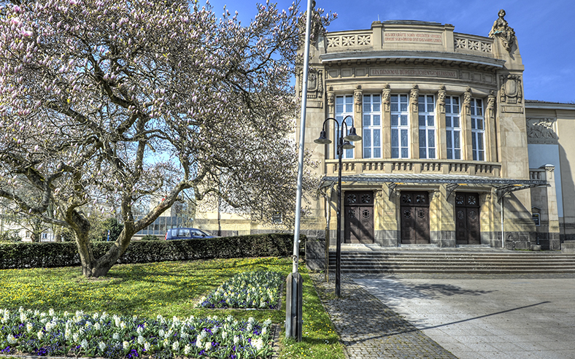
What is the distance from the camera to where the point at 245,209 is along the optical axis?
11.5 metres

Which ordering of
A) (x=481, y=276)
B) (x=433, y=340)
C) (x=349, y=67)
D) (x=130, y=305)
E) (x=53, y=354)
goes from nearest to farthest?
(x=53, y=354) → (x=433, y=340) → (x=130, y=305) → (x=481, y=276) → (x=349, y=67)

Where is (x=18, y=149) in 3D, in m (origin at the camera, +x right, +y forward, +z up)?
(-5.23, 7.01, 0.57)

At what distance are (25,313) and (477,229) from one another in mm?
23917

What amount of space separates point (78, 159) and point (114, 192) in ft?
5.13

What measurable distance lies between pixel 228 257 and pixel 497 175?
18537mm

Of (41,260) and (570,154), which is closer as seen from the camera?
(41,260)

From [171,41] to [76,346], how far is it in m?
6.16

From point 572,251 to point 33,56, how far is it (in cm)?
2445

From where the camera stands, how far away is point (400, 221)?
2258 centimetres

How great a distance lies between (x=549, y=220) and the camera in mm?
23220

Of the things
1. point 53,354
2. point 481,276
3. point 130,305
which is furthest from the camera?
point 481,276

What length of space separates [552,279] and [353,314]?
11.7m

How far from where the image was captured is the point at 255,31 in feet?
33.5

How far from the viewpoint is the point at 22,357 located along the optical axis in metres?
5.08

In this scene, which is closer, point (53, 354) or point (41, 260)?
point (53, 354)

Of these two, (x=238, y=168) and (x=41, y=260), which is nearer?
(x=238, y=168)

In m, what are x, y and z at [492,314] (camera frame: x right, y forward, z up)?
(4.93, 8.07, -3.25)

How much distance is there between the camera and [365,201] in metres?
22.8

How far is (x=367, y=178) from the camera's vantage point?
2064 cm

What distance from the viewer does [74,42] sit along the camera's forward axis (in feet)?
24.9

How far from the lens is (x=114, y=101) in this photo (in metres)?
9.44

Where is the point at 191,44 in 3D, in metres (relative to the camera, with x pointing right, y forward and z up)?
(-2.24, 8.27, 3.18)
